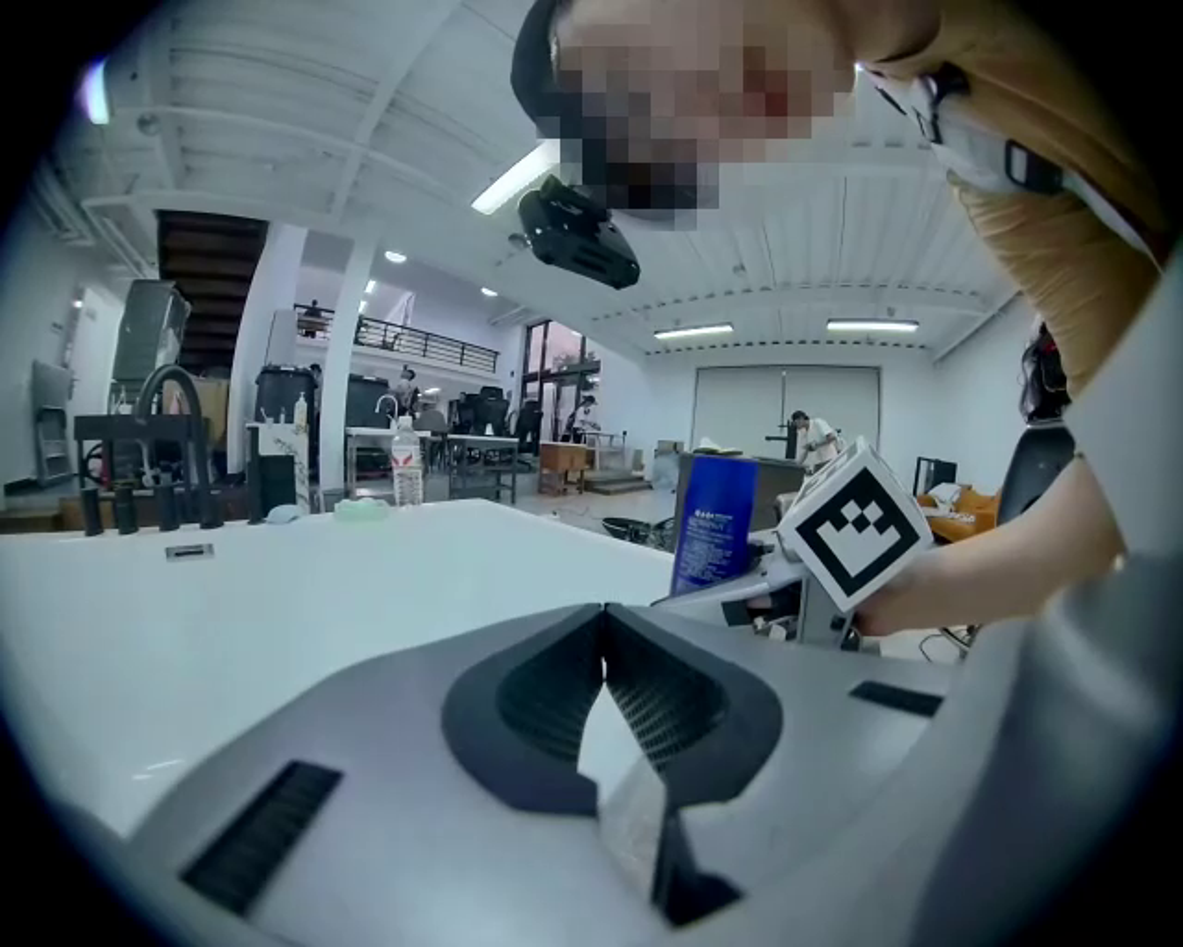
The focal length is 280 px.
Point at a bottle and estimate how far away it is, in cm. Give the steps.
Pixel: (716, 524)
Opposite edges: (678, 523), (748, 530)
Size in the image = sqrt((748 - 678)**2 + (530 - 523)**2) = 70 px
Physical size ~ 5.7 cm
Distance from the camera = focal length * physical size / size in the image = 280 * 5.7 / 70 = 22.8 cm
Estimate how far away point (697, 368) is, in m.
4.928
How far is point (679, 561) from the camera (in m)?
0.232
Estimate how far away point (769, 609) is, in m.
0.157
